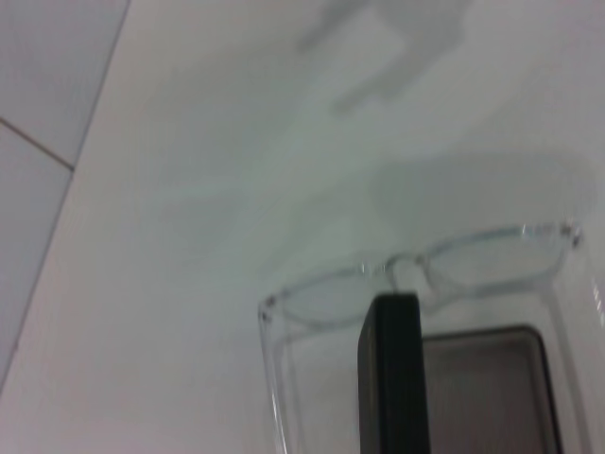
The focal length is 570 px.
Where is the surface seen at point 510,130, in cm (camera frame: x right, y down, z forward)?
(11.5, -5.3, 31.1)

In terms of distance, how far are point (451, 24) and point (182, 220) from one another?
214 millimetres

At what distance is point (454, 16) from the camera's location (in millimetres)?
362

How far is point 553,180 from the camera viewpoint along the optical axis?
28.9 centimetres

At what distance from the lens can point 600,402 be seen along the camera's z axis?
0.784ft

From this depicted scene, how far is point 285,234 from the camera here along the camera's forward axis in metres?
0.349

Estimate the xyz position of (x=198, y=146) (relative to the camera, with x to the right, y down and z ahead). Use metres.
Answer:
(-0.071, -0.061, 0.418)

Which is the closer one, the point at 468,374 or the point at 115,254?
the point at 468,374

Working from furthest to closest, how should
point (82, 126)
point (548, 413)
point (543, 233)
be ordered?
point (82, 126) → point (543, 233) → point (548, 413)

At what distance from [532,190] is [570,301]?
60 mm

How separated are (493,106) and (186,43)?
267 mm

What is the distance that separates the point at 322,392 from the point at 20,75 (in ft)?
1.040

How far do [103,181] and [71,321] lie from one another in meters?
0.112

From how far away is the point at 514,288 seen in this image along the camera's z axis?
0.273 m

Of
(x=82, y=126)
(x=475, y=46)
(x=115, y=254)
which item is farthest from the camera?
(x=82, y=126)

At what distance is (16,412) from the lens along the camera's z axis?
382mm

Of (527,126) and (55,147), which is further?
(55,147)

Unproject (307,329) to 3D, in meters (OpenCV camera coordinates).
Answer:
(0.006, 0.055, 0.314)

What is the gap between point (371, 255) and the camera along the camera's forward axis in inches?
12.44

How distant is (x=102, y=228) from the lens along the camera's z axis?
1.390 ft

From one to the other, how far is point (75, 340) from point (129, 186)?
0.117 meters

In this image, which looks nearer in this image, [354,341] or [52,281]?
[354,341]

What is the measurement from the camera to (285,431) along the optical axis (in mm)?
294
